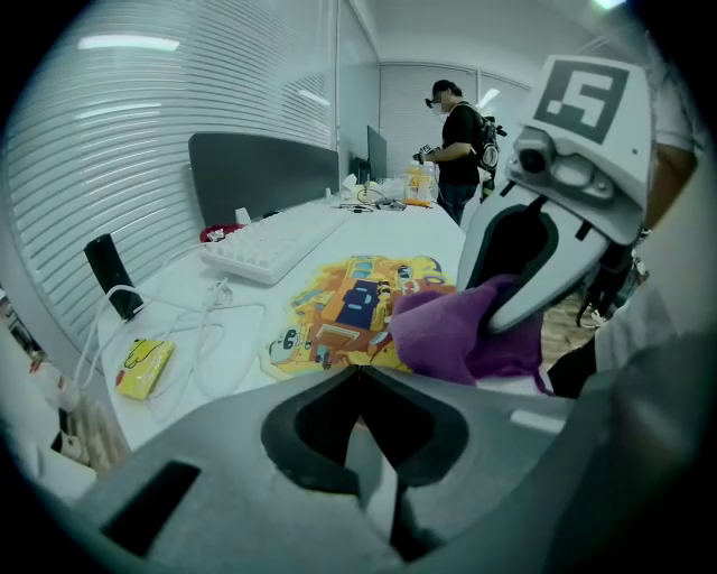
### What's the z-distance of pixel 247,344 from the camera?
About 12.6 cm from the camera.

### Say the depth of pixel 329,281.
Roughly 20.4 cm.

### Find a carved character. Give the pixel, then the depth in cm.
I don't see the carved character anywhere in the frame.

